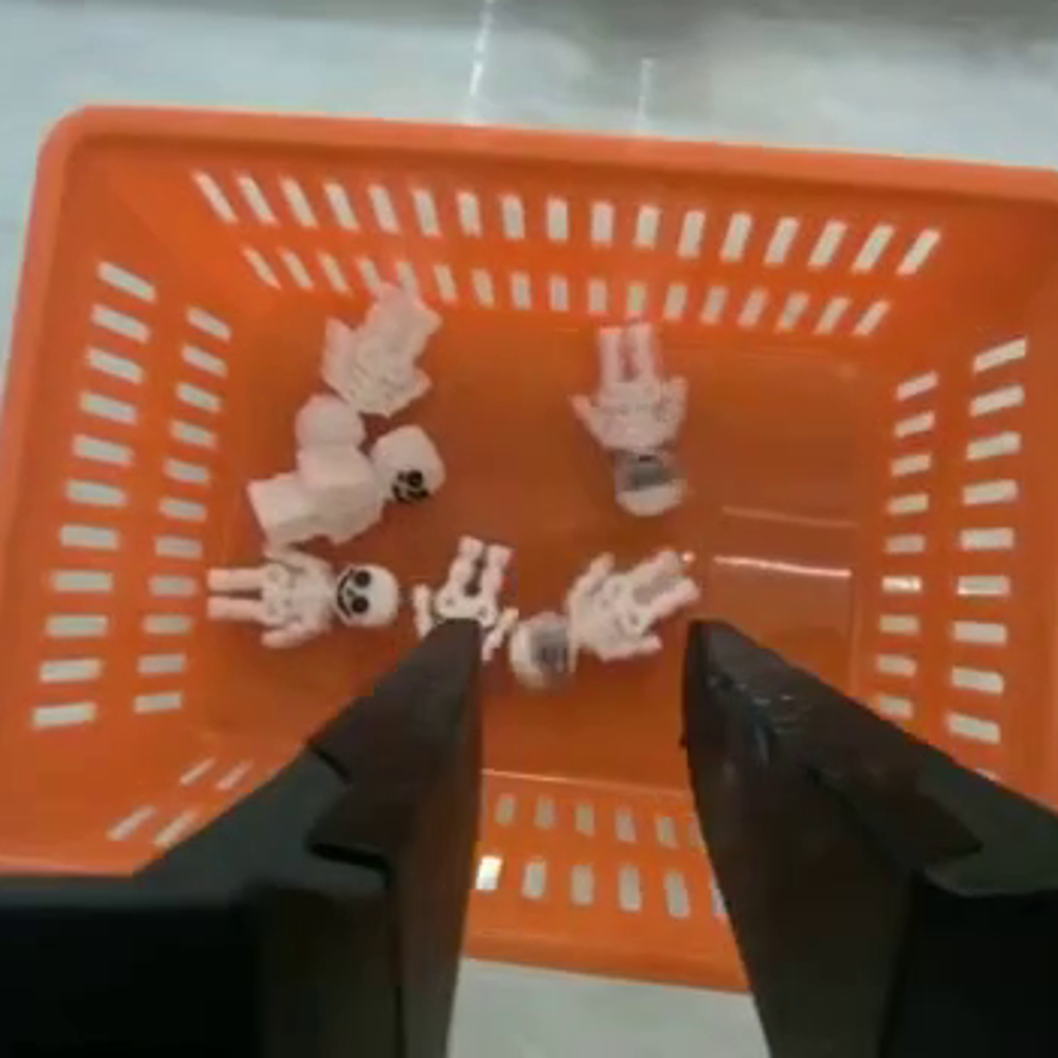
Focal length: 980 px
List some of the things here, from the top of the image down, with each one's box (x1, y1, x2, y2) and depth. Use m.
- white skeleton figurine: [320, 286, 440, 416], 0.181 m
- white skeleton figurine: [573, 323, 687, 515], 0.179 m
- white skeleton figurine: [247, 395, 446, 546], 0.178 m
- white skeleton figurine: [413, 537, 518, 660], 0.181 m
- white skeleton figurine: [208, 549, 401, 648], 0.180 m
- white skeleton figurine: [509, 549, 699, 687], 0.176 m

